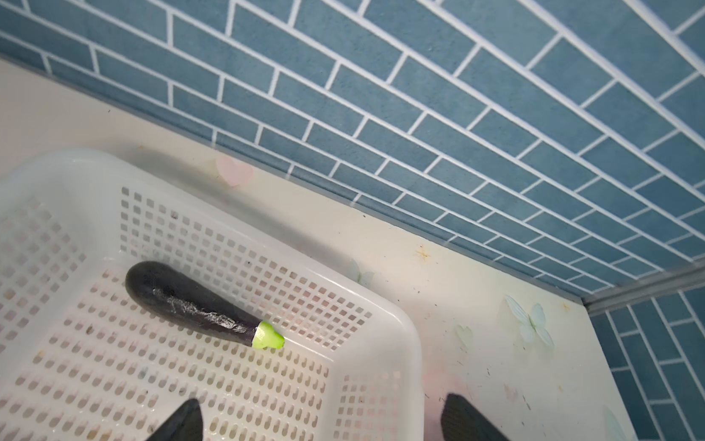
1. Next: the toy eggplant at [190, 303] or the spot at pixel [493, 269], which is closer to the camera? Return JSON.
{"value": "toy eggplant at [190, 303]"}
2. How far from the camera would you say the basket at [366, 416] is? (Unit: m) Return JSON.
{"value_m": 0.258}
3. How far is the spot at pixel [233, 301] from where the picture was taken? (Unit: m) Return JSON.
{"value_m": 0.288}
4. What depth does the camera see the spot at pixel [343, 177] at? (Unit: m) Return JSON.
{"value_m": 0.461}
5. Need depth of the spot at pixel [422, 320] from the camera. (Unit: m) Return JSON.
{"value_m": 0.429}
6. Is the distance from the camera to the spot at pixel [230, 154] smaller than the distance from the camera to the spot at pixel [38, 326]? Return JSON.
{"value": false}
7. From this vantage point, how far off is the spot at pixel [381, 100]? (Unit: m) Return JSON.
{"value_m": 0.366}
